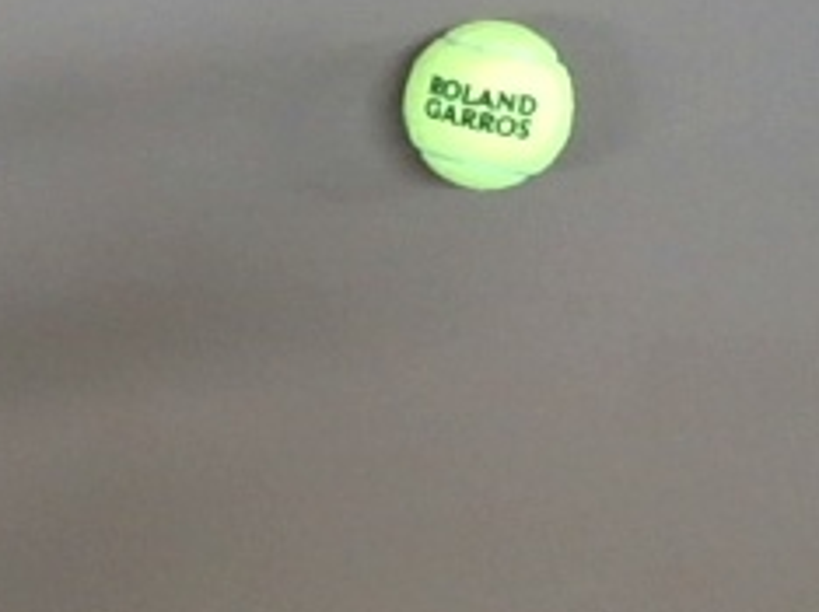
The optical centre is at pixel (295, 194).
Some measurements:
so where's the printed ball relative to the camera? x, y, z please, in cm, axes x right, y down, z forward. (7.4, -3.4, 52.8)
